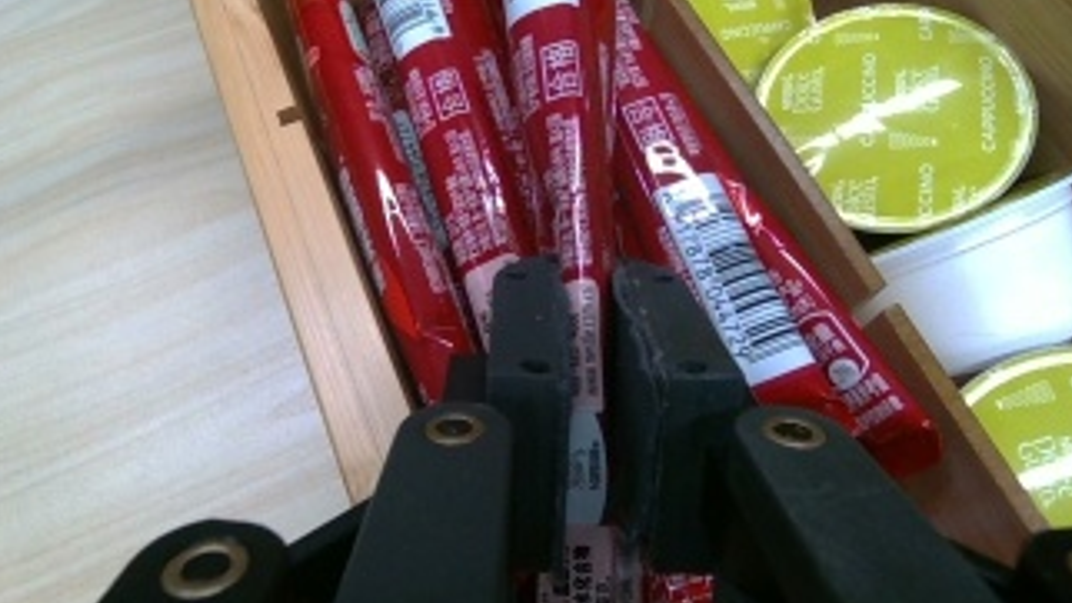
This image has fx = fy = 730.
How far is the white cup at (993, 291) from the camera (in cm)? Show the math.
Physical size ≈ 2.5 cm
Edge pixels: (970, 219), (1013, 352)
Size in the image = √((1013 − 970)² + (352 − 219)²) = 140 px
Depth = focal length × physical size ÷ size in the image = 730 × 2.5 ÷ 140 = 13.0 cm
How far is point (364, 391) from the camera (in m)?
0.104
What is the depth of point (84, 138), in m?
0.218
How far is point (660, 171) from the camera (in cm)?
11.4
